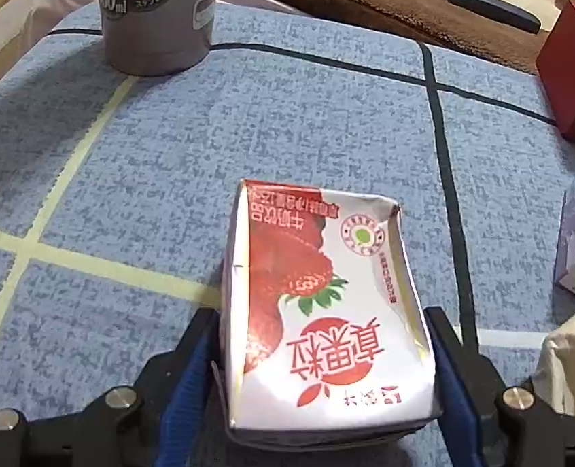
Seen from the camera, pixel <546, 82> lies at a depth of 24.6 cm.
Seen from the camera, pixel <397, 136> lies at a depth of 19.4 cm.
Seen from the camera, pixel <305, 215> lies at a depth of 11.7 cm.
